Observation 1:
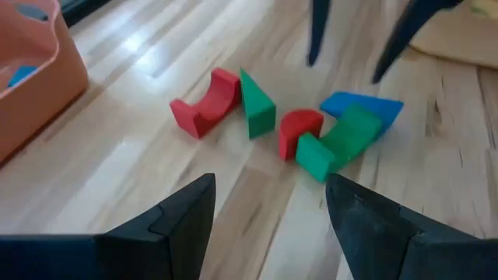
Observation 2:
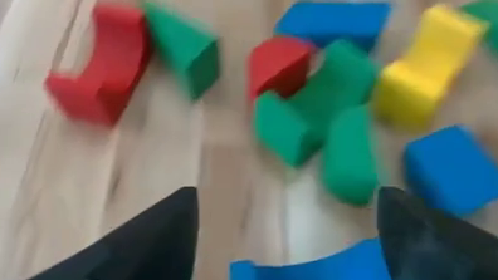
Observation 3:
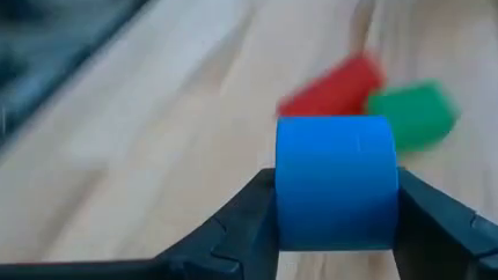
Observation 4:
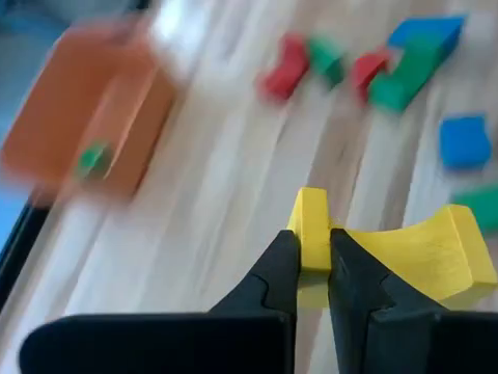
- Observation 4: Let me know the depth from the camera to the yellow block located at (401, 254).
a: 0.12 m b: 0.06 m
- a
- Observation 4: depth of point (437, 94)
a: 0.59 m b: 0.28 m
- b
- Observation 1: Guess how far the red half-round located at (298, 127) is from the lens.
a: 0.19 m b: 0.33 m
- a
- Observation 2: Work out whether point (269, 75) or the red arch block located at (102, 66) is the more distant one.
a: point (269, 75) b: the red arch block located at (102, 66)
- b
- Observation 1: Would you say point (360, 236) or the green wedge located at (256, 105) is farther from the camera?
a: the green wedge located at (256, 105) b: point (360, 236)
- a
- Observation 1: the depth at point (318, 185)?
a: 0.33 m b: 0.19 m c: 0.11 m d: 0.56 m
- b
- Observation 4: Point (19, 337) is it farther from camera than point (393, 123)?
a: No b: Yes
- b
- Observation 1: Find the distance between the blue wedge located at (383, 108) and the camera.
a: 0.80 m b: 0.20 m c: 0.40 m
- b
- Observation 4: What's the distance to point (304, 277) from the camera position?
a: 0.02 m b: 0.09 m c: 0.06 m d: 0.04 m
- b
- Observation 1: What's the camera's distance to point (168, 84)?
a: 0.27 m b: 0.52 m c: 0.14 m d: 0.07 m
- a
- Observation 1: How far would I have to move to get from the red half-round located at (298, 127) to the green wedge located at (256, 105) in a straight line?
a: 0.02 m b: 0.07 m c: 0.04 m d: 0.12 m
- c
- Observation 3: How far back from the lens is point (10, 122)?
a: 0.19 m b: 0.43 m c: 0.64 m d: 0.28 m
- d
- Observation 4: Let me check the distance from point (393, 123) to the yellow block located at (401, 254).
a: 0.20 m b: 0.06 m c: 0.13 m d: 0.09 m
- a
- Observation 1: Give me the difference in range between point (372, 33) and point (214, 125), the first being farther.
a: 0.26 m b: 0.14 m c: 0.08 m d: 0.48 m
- c
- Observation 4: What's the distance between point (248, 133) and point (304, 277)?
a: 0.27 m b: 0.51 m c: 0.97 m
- a
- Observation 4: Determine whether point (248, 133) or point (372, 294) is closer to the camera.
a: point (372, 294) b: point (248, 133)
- a
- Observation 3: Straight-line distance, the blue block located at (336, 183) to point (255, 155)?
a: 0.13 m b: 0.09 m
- a
